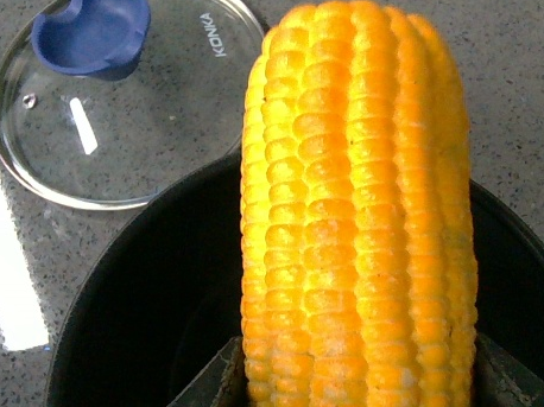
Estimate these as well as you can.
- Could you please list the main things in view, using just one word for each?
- Corn, lid, container, surface, gripper
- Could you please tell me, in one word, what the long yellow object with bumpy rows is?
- Corn
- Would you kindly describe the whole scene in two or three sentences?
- A bright yellow ear of corn is held in front of the camera, above a round black container. Behind it, a clear lid with a blue handle and the word KONKA on it rests on a speckled grey surface. Dark gripper fingers are partly visible at the bottom edge.
- How much higher or lower than the tool line is the corn @ 354,260, as seen by the wrist camera? Reply in plain English.
- Viewed through the wrist-mounted camera, the corn @ 354,260 is displaced vertically from the gripper's boresight by 25 millimetres up.
